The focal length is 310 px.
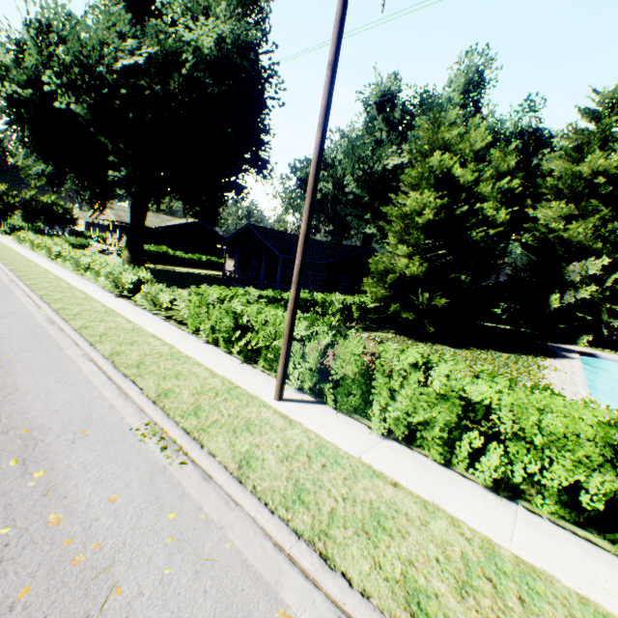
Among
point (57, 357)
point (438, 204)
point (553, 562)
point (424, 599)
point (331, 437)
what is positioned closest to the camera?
point (424, 599)

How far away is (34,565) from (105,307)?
37.6 ft

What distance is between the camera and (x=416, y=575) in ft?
11.0

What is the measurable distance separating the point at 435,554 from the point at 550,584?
1.29m

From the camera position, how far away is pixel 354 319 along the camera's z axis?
1864 centimetres

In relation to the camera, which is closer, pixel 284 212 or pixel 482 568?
pixel 482 568

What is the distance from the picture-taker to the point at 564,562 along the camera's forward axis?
12.7ft

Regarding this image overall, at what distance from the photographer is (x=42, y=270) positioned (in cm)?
1886

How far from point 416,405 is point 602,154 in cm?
3684

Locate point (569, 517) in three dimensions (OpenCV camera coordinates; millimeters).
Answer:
(3806, 3044, 4520)

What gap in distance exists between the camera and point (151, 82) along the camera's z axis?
17.3 meters

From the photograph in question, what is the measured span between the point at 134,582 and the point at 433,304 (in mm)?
16742

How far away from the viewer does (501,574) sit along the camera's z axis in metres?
3.54

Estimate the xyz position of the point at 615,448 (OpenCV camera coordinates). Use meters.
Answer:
(4.59, 2.09, 4.63)

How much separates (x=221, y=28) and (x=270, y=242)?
507 inches

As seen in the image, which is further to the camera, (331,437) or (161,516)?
(331,437)

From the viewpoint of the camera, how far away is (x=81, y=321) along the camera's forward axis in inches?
404

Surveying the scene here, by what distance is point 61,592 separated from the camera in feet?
8.98

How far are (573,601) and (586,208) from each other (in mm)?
35436

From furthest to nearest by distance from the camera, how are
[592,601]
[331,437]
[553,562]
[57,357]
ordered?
1. [57,357]
2. [331,437]
3. [553,562]
4. [592,601]

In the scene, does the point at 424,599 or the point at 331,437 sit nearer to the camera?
the point at 424,599

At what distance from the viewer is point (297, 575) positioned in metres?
3.26

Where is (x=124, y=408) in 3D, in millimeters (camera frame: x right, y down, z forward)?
(-3455, 1867, 5773)
